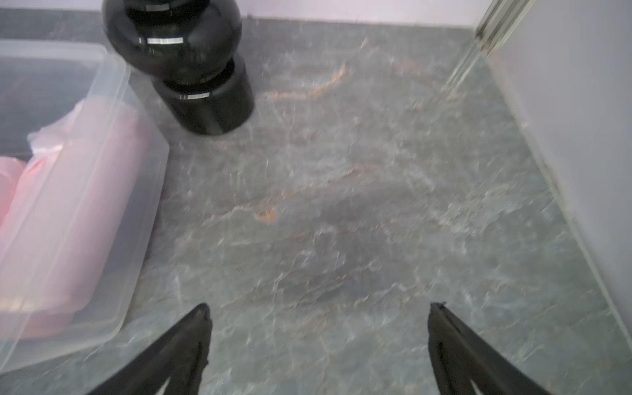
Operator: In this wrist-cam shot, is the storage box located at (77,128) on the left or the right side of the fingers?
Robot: left
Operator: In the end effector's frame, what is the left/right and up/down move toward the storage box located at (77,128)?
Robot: 14.7cm to the left, then 6.1cm up
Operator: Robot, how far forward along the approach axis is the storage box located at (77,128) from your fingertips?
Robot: around 7.3cm
